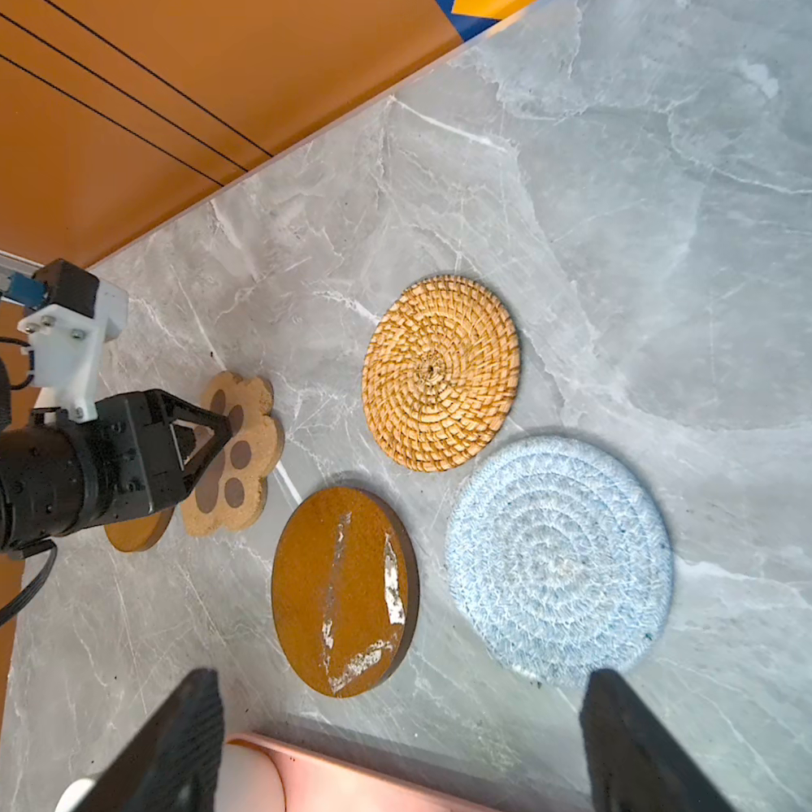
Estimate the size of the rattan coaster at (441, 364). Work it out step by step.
Physical size ≈ 10.5 cm
Opposite edges: (410, 467), (472, 281)
Size in the image = √((472 − 410)² + (467 − 281)²) = 196 px
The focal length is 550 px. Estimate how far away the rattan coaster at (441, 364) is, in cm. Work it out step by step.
Distance from the camera = focal length × physical size ÷ size in the image = 550 × 10.5 ÷ 196 = 29.5 cm
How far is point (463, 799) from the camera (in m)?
0.264
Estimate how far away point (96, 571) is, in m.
0.510
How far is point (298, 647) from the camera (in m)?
0.328
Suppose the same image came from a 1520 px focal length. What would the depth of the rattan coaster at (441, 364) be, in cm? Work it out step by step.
Distance from the camera = focal length × physical size ÷ size in the image = 1520 × 10.5 ÷ 196 = 81.4 cm
